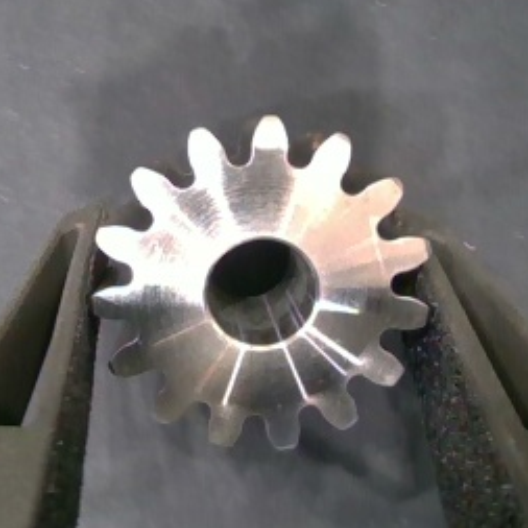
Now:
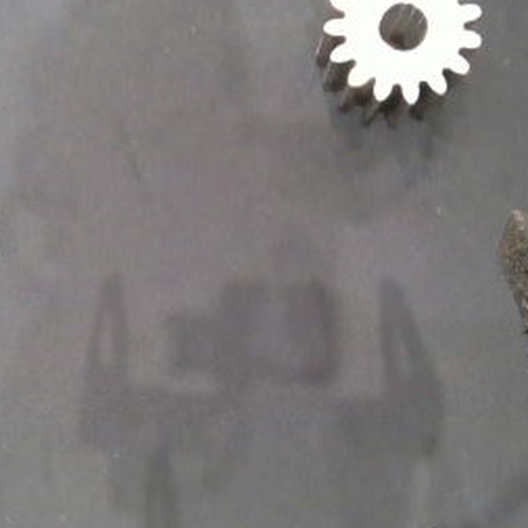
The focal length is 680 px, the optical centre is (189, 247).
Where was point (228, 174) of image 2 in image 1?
hidden
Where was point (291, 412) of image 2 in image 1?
out of view
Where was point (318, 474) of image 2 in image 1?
out of view
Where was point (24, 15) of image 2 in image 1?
out of view
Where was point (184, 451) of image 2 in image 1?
out of view
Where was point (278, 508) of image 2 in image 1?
out of view
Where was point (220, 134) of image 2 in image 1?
out of view
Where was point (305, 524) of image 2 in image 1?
out of view
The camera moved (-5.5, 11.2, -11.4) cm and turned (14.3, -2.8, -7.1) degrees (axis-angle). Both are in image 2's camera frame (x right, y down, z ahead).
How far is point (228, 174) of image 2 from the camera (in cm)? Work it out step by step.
In image 1: hidden, so can't triangulate
Estimated depth ≈ 25.6 cm
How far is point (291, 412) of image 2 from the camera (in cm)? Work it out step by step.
In image 1: out of view, so can't triangulate
Estimated depth ≈ 25.1 cm
